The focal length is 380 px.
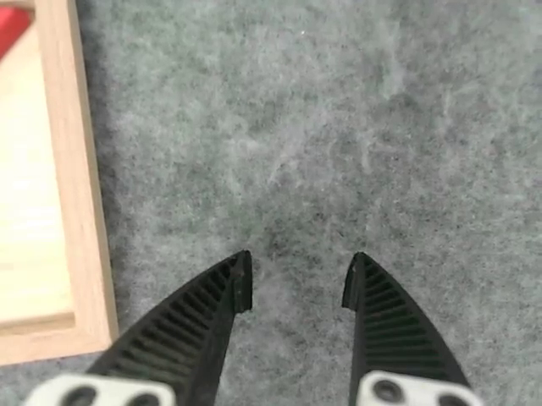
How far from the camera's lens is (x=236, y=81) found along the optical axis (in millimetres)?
135

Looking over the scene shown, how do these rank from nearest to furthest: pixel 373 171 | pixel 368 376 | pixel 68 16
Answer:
1. pixel 368 376
2. pixel 68 16
3. pixel 373 171

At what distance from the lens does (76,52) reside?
0.122 m

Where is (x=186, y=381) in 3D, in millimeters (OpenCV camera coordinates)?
(-16, 37, 78)

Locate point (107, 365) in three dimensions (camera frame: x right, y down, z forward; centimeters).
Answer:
(-3.3, 3.4, 8.0)

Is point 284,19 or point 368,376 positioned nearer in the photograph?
point 368,376

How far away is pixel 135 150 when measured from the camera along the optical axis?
0.132 meters

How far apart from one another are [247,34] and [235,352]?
0.113 meters

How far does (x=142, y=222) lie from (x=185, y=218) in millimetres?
15

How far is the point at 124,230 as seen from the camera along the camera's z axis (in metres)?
0.133

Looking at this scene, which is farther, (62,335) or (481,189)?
(481,189)

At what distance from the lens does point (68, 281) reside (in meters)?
0.131

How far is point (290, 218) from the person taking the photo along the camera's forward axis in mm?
139

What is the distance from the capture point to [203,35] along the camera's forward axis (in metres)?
0.132

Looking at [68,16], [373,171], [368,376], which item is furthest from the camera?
[373,171]

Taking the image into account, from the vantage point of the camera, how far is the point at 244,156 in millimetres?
136

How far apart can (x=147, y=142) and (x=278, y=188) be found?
4.8 cm

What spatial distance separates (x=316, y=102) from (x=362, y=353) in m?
0.086

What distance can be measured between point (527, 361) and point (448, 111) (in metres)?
0.106

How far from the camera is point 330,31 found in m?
0.136

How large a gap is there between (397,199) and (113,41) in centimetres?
11.4

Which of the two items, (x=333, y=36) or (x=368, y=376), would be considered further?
(x=333, y=36)

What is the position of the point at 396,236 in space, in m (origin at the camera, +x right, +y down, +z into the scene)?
(0.049, 0.014, 0.145)
